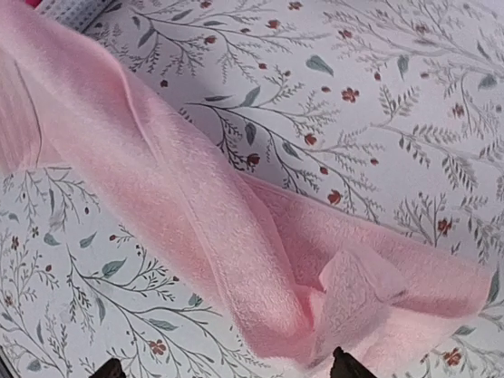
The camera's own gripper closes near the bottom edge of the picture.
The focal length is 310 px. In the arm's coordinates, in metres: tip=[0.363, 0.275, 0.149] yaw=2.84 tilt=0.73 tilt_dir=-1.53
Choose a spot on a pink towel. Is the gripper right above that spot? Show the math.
Pink towel: at (309, 278)
Going straight down, the gripper lands at: (278, 328)
Gap right in the picture ≈ 0.022 m
Gap up in the picture ≈ 0.034 m
Picture right, in the arm's axes = (cos(yaw), sin(yaw)) = (cos(2.84), sin(2.84)) = (-0.955, 0.297)
Picture up, in the arm's axes = (-sin(yaw), cos(yaw)) = (-0.297, -0.955)
Move = gap right × picture right + gap up × picture up = 0.022 × (-0.955, 0.297) + 0.034 × (-0.297, -0.955) = (-0.031, -0.026) m
Target = tip + move = (0.363, 0.275) + (-0.031, -0.026) = (0.332, 0.249) m
Distance to move = √((-0.031)² + (-0.026)²) = 0.040 m
Lined up (within 0.02 m)? 0.040 ≥ 0.02, so no
